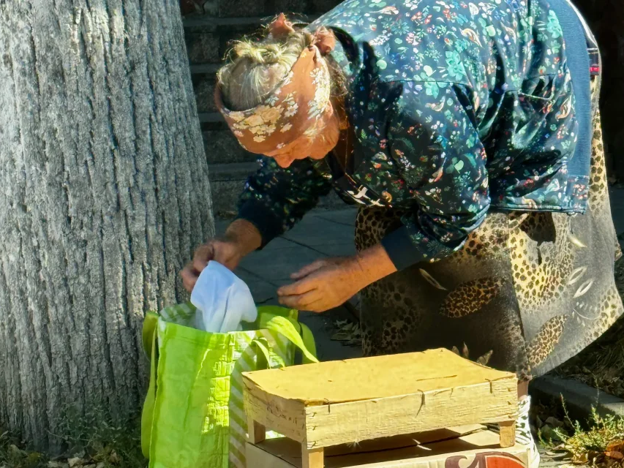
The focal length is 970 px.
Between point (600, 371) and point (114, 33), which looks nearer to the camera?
point (114, 33)

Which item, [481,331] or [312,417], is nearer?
[312,417]

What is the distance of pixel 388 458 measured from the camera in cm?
236

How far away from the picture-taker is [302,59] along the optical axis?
221 cm

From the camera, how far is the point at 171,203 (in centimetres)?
317

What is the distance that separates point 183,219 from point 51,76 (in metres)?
0.62

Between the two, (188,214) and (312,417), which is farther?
(188,214)

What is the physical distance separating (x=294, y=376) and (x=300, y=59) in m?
0.79

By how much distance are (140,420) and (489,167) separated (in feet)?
4.83

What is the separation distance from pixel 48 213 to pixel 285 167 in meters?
0.95

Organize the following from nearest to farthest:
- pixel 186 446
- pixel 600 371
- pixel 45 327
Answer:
pixel 186 446
pixel 45 327
pixel 600 371

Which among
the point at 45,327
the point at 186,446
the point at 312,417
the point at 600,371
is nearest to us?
the point at 312,417

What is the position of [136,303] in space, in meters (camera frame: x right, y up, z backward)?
(-0.57, -0.22, -3.15)

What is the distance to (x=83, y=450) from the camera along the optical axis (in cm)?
315

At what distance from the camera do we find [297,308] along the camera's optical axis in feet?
8.56

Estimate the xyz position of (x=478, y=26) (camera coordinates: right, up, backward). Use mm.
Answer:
(411, 513, -2412)

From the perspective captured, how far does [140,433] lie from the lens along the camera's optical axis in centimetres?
315

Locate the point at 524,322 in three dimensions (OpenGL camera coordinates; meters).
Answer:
(0.59, -0.24, -2.69)

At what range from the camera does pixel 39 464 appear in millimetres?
3211

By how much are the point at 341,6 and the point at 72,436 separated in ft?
5.34

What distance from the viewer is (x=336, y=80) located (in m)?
2.32

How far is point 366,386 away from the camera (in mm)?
2355

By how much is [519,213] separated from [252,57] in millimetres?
880
